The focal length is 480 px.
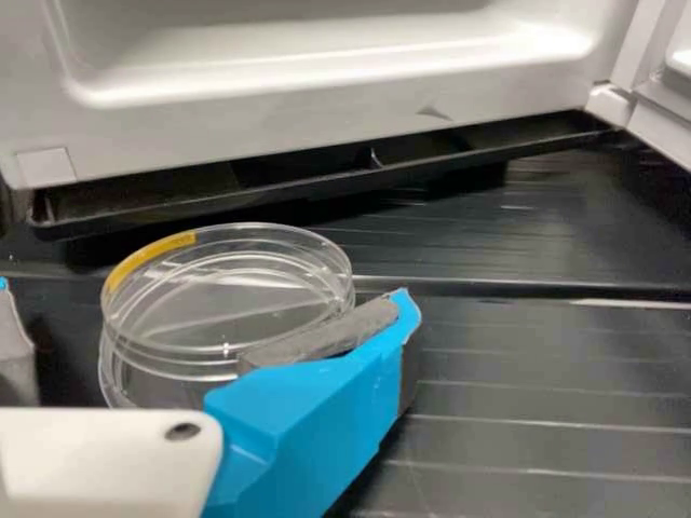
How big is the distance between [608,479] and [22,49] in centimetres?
26.2

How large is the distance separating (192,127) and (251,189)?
0.133ft

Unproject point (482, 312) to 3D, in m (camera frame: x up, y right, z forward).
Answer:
(-0.024, 0.063, 0.217)

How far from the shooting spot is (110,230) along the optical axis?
0.23 metres

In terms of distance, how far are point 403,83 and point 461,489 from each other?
0.19 m

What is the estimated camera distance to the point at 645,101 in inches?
10.05

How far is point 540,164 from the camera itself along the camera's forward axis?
32.0 centimetres

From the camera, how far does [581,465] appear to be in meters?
0.16

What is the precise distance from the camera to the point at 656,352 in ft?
0.65

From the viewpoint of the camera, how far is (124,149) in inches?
8.87

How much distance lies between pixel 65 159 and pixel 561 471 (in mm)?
234

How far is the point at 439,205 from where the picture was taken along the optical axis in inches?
11.20

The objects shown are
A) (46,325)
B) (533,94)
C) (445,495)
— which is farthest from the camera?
(533,94)

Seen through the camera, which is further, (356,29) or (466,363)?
(356,29)

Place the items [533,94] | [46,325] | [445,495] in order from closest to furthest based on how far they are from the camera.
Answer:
[445,495]
[46,325]
[533,94]

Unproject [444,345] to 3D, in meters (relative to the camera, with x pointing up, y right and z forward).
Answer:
(-0.036, 0.043, 0.202)

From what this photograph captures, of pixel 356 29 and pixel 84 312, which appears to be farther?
pixel 356 29

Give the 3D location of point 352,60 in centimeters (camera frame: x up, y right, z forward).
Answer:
(10.6, 0.6, 25.9)

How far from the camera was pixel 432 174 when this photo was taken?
28.0 centimetres

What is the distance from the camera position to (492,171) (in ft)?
1.03

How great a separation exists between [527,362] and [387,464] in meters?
0.07
